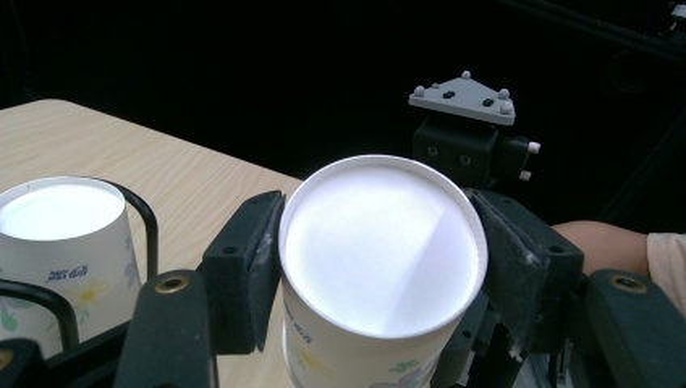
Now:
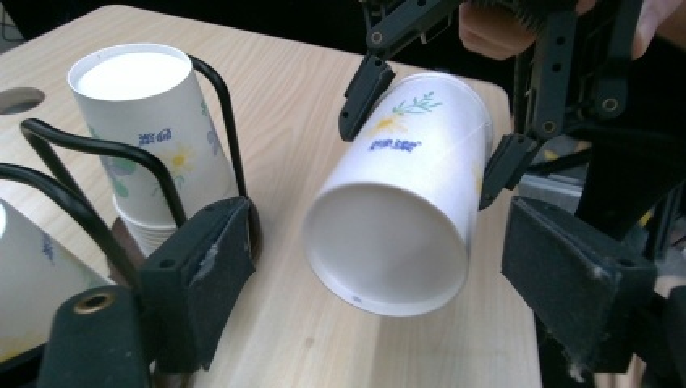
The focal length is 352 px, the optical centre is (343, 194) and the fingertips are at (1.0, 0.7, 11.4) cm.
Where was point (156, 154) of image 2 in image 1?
[63, 291]
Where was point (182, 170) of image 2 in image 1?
[88, 304]
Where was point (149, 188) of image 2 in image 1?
[45, 323]
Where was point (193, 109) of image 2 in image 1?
[117, 245]
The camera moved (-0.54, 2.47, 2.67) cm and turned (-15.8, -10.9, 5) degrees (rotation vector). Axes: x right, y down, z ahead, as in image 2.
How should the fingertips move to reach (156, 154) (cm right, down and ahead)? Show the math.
Match in image 1: (63, 291)
Lens distortion: small
With the camera's turn undone = (63, 291) rotated by (15.8, 10.9, -5) degrees = (171, 204)
Shift in y = 204 - 154 = 50 px
Pixels from centre = 204 - 194 = 10 px
Depth = (focal length * move down - pixels from centre * move ahead) / shift = (352 * 2.47 - 10 * 2.67) / 50 = (869.44 - 26.7) / 50 = 842.74 / 50 = 16.9 cm
Right of the camera = (x - centre x) * depth / focal length = (156 - 343) * 16.9 / 352 = -9.0 cm
Down from the camera = (y - centre y) * depth / focal length = (154 - 194) * 16.9 / 352 = -1.9 cm
Offset = (right, down, depth) - fingertips = (-9.0, -1.9, 16.9) - (1.0, 0.7, 11.4) = (-10.0, -2.6, 5.5) cm
Would the fingertips close on that exact spot? no
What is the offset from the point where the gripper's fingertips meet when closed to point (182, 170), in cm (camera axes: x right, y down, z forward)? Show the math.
Match in image 1: (88, 304)
Lens distortion: small
With the camera's turn undone = (88, 304) rotated by (15.8, 10.9, -5) degrees = (193, 213)
Shift in y = 213 - 170 = 43 px
Pixels from centre = 213 - 194 = 19 px
Depth = (focal length * move down - pixels from centre * move ahead) / shift = (352 * 2.47 - 19 * 2.67) / 43 = (869.44 - 50.73) / 43 = 818.71 / 43 = 19.0 cm
Right of the camera = (x - centre x) * depth / focal length = (182 - 343) * 19.0 / 352 = -8.7 cm
Down from the camera = (y - centre y) * depth / focal length = (170 - 194) * 19.0 / 352 = -1.3 cm
Offset = (right, down, depth) - fingertips = (-8.7, -1.3, 19.0) - (1.0, 0.7, 11.4) = (-9.7, -2.0, 7.6) cm
Would the fingertips close on that exact spot? no
